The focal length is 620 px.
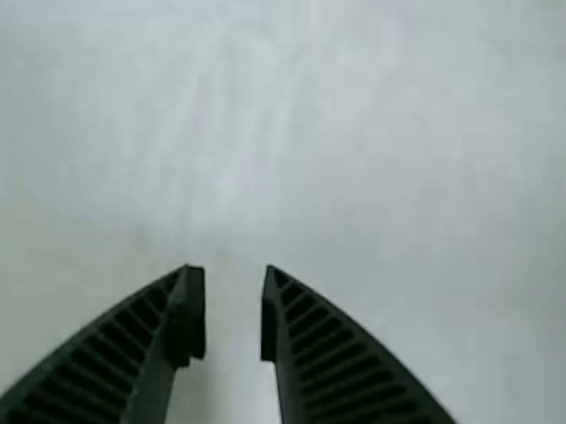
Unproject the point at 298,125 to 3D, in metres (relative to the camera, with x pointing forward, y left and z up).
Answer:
(0.160, -0.004, 0.022)

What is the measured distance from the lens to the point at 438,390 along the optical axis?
0.144 m

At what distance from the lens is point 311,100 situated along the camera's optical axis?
16.2 cm

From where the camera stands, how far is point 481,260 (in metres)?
0.149

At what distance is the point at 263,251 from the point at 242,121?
35 millimetres

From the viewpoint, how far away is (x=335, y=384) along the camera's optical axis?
9.5 cm

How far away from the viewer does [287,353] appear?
105 millimetres

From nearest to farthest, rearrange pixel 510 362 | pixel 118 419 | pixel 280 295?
1. pixel 118 419
2. pixel 280 295
3. pixel 510 362

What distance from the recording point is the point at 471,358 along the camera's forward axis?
14.5 cm

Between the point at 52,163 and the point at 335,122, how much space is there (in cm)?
7.7

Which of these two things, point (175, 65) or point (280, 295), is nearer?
point (280, 295)

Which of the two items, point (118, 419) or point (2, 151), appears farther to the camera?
point (2, 151)

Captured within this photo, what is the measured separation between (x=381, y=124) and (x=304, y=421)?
3.55 inches

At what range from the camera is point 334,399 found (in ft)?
0.301

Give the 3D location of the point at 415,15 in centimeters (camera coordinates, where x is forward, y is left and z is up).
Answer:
(16.4, -3.4, 5.1)

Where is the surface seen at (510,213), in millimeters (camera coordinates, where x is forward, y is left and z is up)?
(151, -53, 0)

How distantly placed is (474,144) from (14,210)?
0.120 metres

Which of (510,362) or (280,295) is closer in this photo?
(280,295)

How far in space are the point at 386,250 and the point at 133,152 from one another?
0.070 m

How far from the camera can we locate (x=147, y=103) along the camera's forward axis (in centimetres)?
16.6

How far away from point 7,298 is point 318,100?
96 mm

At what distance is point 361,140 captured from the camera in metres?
0.158

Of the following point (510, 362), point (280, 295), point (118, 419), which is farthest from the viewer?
point (510, 362)
